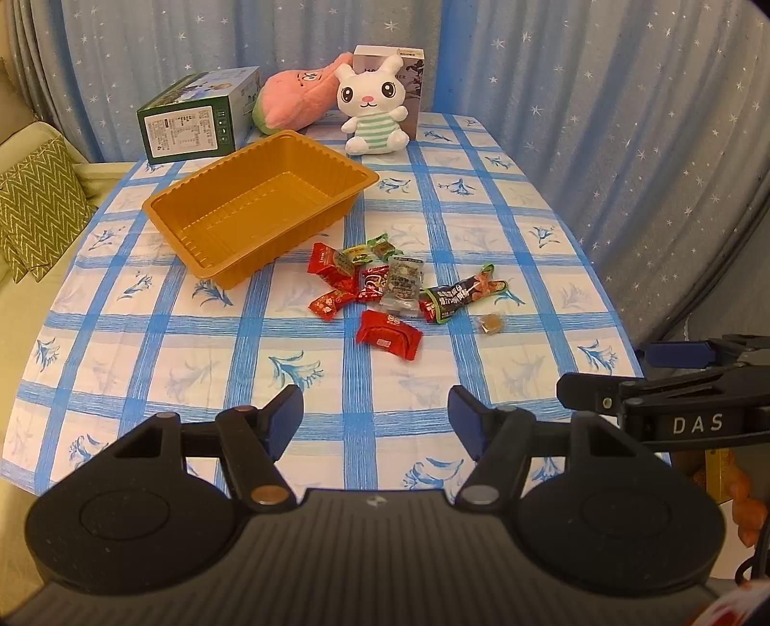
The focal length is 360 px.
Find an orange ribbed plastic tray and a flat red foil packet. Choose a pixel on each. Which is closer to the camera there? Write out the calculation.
Orange ribbed plastic tray: pixel (262, 204), depth ≈ 51.3 cm
Flat red foil packet: pixel (388, 334), depth ≈ 36.0 cm
Depths: 36.0 < 51.3
Closer to the camera: flat red foil packet
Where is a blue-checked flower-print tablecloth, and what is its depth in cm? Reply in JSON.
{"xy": [144, 347], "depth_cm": 35.0}
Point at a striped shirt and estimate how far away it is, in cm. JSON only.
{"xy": [376, 133], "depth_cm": 58.9}
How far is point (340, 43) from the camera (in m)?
0.754
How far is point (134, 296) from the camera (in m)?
0.394
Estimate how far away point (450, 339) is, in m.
0.386
